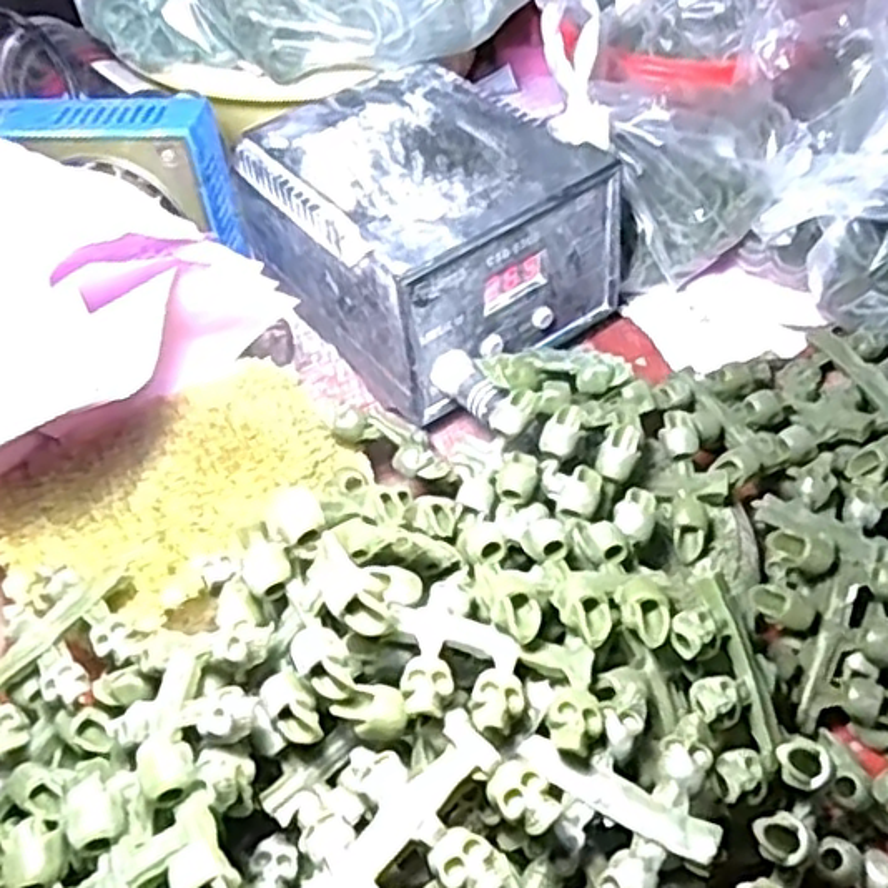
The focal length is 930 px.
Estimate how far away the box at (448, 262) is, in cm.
41.8
